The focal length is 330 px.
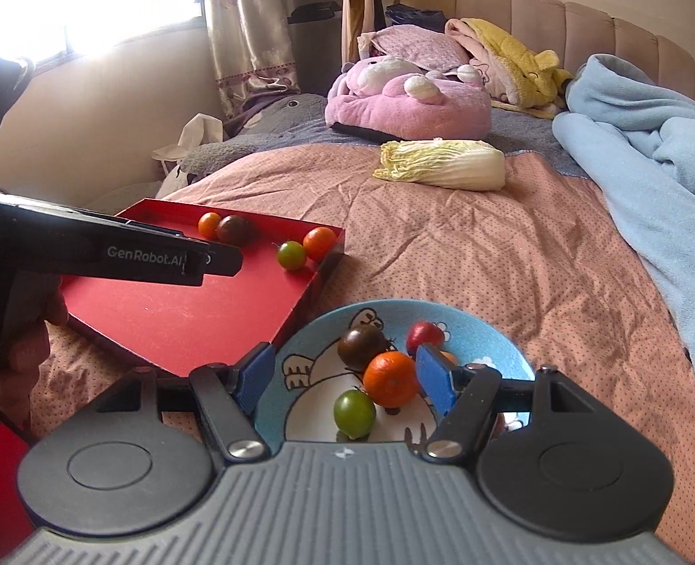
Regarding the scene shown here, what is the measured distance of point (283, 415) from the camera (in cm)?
22.2

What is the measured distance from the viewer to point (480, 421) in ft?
0.219

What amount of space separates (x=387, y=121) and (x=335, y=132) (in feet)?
0.571

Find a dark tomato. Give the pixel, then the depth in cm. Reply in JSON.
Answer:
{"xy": [362, 347], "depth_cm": 25.0}

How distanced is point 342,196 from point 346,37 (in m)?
1.201

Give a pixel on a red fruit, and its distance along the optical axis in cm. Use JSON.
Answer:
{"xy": [424, 333], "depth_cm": 25.9}

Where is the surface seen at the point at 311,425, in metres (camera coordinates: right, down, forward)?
(-0.026, 0.103, 0.225)

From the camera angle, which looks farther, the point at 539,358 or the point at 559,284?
the point at 559,284

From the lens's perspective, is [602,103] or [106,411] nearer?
[106,411]

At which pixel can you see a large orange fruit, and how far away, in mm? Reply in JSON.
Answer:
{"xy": [390, 378], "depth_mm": 221}

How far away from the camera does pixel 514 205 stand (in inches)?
16.18

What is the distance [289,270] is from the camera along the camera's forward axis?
35.7 cm

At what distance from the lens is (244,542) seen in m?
0.035

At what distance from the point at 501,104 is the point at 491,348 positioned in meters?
1.068

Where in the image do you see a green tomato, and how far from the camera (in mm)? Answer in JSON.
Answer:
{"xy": [354, 412], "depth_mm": 211}

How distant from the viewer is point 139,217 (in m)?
0.438

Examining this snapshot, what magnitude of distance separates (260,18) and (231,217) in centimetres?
141.5

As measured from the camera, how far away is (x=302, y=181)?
1.722 ft

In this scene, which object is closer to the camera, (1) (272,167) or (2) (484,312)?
(2) (484,312)

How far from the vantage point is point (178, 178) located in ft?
3.139

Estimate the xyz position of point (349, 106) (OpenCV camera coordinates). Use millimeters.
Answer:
(5, -368, 636)
